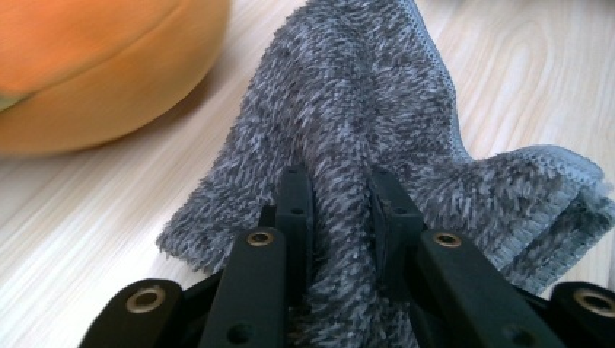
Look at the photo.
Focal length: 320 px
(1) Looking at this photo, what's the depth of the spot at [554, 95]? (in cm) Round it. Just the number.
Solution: 18
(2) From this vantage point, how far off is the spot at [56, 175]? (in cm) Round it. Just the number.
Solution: 15
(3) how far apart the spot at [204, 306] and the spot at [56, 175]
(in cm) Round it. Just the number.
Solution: 13
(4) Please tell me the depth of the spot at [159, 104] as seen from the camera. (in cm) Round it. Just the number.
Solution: 16
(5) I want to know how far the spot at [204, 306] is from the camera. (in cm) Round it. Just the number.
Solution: 7
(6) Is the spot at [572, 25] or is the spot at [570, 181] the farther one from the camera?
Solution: spot at [572, 25]
